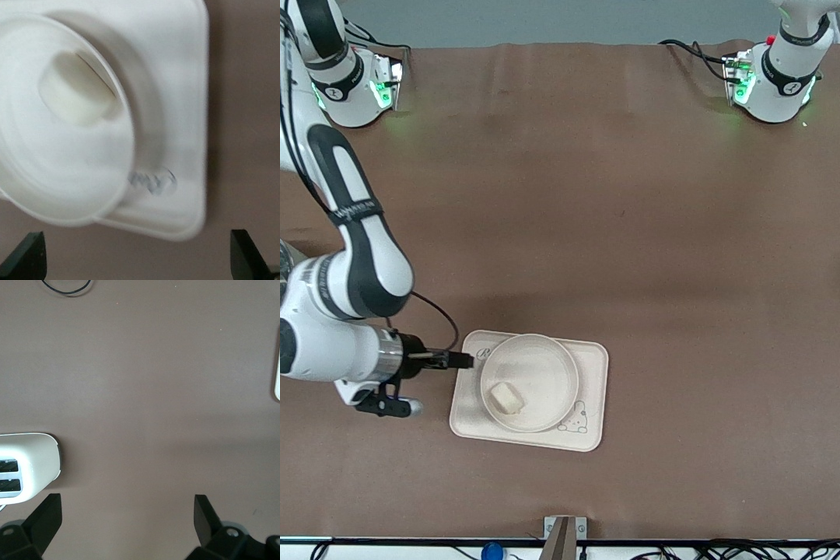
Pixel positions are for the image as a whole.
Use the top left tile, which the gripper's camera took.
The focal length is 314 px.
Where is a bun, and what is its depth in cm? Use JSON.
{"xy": [80, 91], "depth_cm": 27.6}
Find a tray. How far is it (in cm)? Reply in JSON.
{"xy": [173, 88], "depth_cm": 25.4}
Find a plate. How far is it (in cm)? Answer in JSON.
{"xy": [36, 153], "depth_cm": 33.7}
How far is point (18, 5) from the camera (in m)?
0.289
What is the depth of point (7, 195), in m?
0.328
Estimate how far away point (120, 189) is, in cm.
30.2
